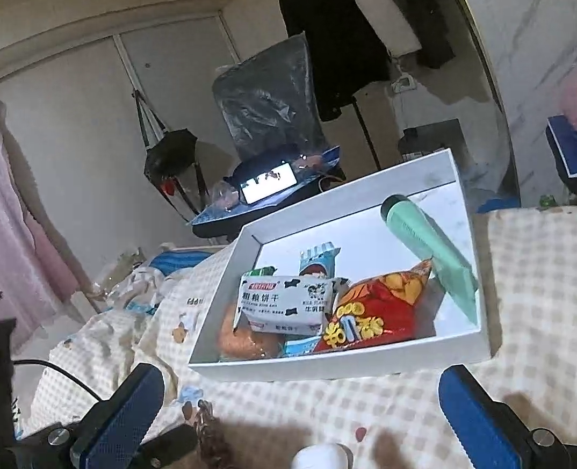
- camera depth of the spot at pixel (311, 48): 1308 mm
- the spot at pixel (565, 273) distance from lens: 159 mm
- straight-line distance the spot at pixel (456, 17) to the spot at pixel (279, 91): 841 mm
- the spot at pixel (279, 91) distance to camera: 1162 mm
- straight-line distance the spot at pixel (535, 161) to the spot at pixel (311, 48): 1015 mm
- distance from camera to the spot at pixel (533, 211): 220 mm
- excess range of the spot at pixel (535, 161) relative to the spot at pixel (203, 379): 578 mm
